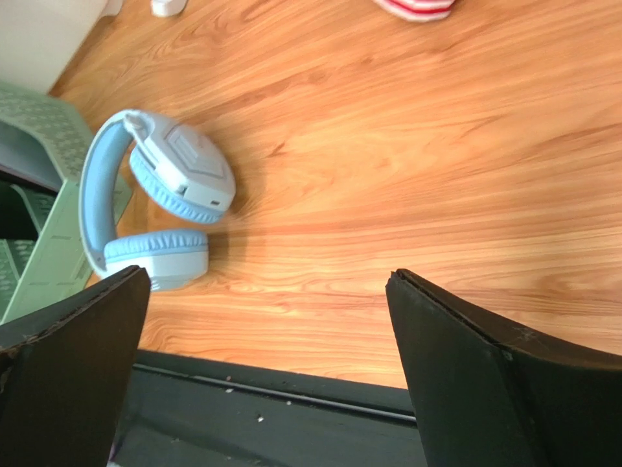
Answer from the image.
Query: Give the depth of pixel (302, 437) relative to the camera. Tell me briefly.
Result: The camera sees pixel (302, 437) at a depth of 35.3 centimetres.
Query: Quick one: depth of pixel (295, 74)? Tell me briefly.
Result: The distance between the lens and pixel (295, 74) is 39.5 centimetres.
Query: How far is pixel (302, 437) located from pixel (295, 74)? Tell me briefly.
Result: The distance of pixel (302, 437) from pixel (295, 74) is about 32.5 centimetres.
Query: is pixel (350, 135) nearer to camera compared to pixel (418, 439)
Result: nope
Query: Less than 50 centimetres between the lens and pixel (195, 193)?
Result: yep
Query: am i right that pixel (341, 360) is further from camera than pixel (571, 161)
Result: yep
